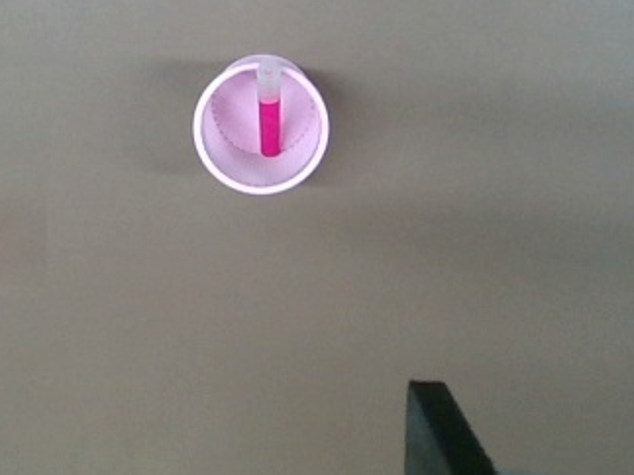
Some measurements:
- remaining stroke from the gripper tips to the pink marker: 13 in.
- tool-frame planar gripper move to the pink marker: 1 in to the right, then 3 in up.
